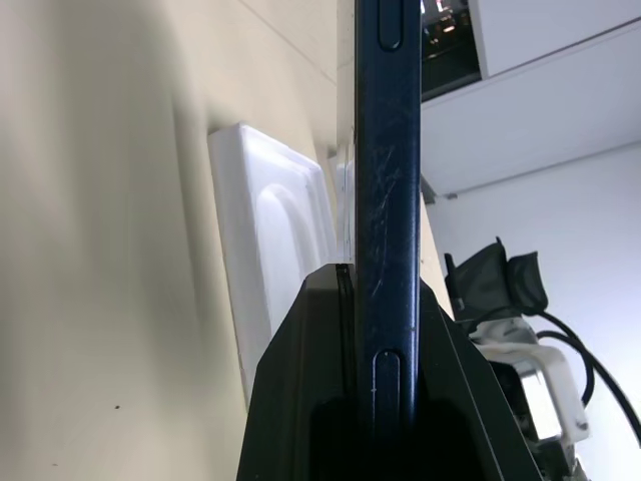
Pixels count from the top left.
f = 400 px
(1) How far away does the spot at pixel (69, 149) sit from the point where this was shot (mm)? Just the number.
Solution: 136
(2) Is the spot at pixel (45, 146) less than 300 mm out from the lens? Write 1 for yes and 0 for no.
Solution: 1
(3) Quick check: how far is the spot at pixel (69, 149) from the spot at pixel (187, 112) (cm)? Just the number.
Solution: 7.6
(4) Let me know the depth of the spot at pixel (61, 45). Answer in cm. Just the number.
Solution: 14.5
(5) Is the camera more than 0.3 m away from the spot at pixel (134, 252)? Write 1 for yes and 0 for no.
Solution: 0
